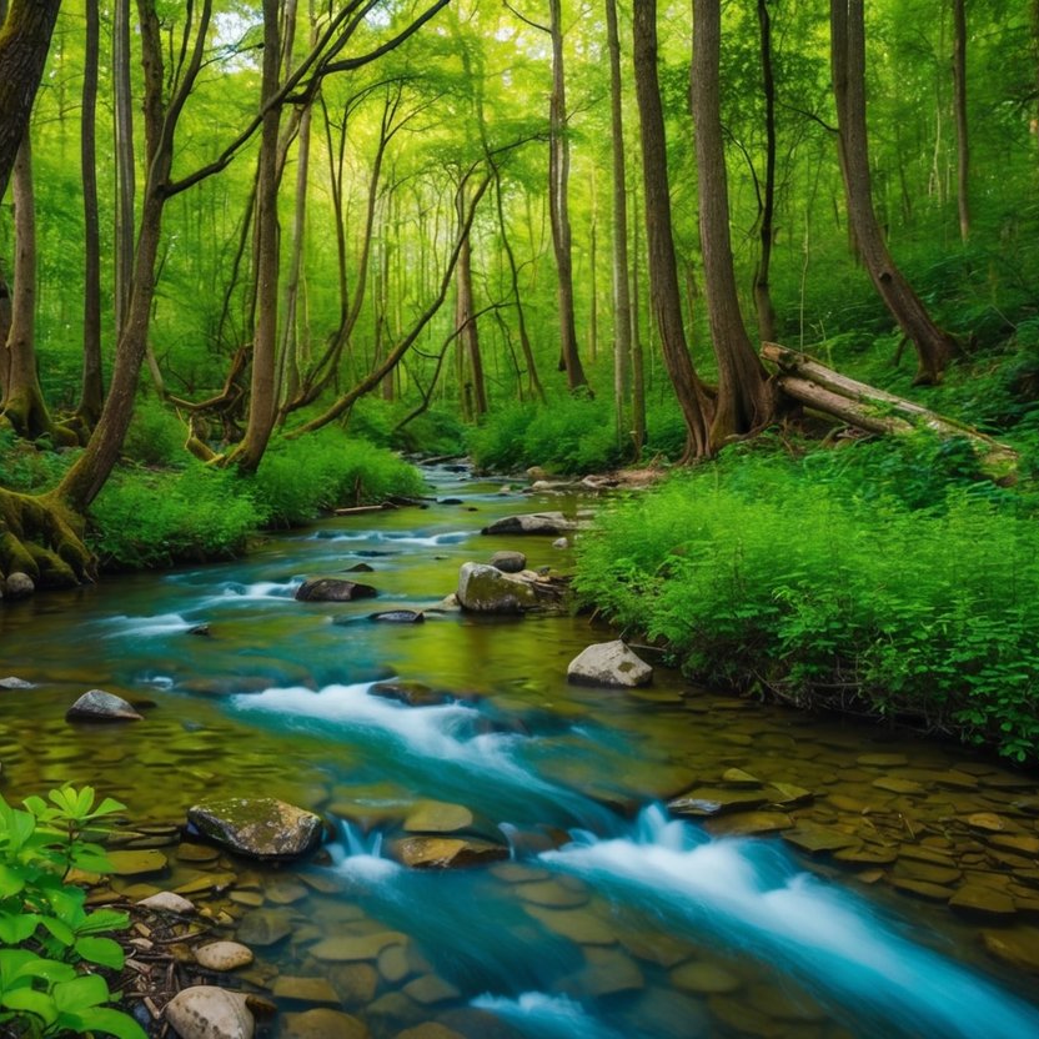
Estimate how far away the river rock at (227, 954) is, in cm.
270.3
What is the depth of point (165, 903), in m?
2.936
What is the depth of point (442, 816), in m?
3.992
